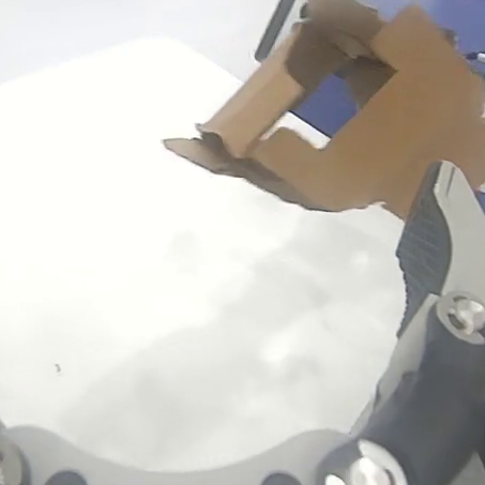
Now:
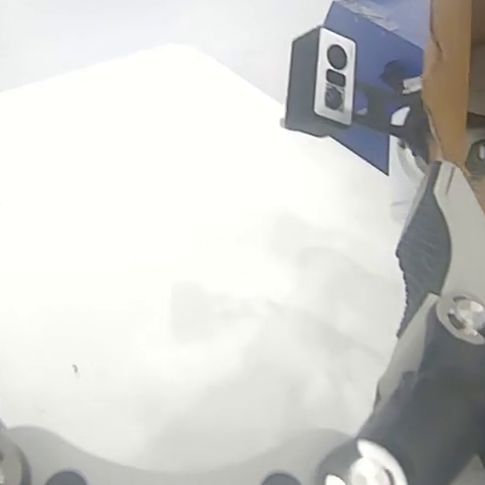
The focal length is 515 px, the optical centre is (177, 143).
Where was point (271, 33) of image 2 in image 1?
[253, 21]
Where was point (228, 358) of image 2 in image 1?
[215, 351]
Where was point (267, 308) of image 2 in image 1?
[253, 300]
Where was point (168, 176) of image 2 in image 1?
[153, 170]
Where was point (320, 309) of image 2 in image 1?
[305, 299]
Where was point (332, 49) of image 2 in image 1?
moved
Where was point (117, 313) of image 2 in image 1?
[104, 310]
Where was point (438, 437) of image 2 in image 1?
on the gripper
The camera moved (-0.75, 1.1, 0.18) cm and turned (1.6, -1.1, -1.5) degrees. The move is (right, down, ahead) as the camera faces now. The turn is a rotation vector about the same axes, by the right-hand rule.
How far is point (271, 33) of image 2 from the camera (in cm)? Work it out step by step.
In image 1: (253, 21)
Lens distortion: small
Without the rotation = (253, 21) rotated by (-1.6, 1.1, 1.5) degrees = (266, 38)
Parallax in x = 266 - 271 = -5 px, too small to triangulate
Estimated depth: about 264.1 cm
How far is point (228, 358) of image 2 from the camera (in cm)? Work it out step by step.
In image 1: (215, 351)
Lens distortion: small
Without the rotation = (215, 351) rotated by (-1.6, 1.1, 1.5) degrees = (220, 369)
Parallax in y = 369 - 358 = 11 px
Pixels from centre = 369 - 143 = 226 px
Depth = (focal length * move down - pixels from centre * move ahead) / parallax = (515 * 1.1 - 226 * 0.18) / 11 = (566.5 - 40.68) / 11 = 525.82 / 11 = 47.8 cm
